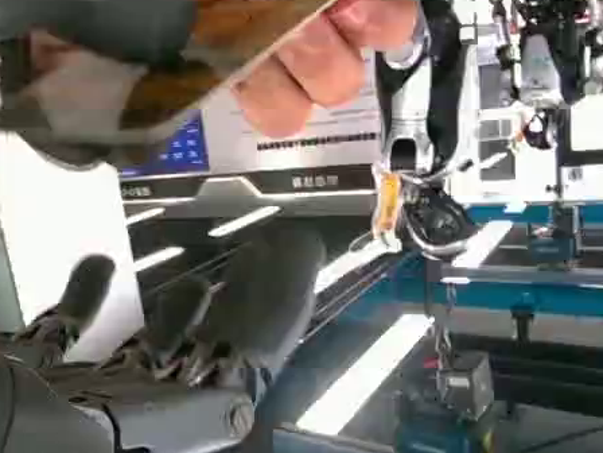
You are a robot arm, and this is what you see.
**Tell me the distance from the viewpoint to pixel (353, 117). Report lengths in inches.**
286.9 inches

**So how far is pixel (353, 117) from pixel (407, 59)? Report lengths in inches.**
226.8 inches

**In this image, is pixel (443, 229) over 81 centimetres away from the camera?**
Yes

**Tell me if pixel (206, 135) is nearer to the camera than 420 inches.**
Yes

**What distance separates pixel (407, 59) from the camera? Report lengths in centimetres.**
160.2 centimetres

